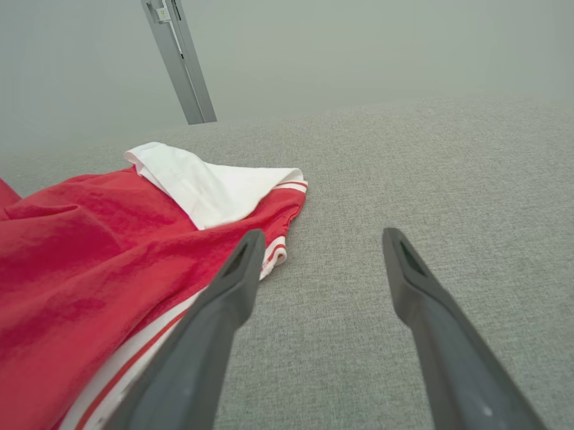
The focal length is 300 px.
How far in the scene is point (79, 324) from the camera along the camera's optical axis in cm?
15.5

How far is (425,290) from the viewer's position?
2.88 inches

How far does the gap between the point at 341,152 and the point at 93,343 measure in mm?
241

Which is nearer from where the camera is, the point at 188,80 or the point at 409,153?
the point at 409,153

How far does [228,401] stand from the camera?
145 millimetres

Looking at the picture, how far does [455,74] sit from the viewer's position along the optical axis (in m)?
0.639

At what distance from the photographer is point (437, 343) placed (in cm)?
6.2

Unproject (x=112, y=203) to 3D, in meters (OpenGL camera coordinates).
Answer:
(-0.123, 0.008, -0.216)

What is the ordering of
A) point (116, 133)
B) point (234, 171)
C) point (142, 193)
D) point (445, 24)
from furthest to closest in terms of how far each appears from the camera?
point (116, 133)
point (445, 24)
point (234, 171)
point (142, 193)

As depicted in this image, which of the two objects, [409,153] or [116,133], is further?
[116,133]

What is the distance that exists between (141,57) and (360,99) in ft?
1.607

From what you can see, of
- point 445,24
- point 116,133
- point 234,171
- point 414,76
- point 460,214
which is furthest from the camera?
point 116,133

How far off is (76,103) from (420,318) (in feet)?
2.867

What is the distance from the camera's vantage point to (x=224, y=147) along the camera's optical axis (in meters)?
0.336

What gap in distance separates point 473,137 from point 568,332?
21.1 centimetres

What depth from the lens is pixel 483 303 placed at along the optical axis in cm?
15.6

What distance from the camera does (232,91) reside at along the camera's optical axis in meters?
0.685

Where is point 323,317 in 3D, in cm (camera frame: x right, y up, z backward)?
(2.1, -5.8, -16.5)

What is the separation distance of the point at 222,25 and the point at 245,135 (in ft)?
1.269

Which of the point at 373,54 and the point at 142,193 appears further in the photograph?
the point at 373,54

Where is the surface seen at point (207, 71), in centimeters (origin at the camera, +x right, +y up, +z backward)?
(-17.4, 31.7, -66.0)

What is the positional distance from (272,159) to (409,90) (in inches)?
21.06

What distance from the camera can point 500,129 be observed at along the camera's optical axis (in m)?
0.296
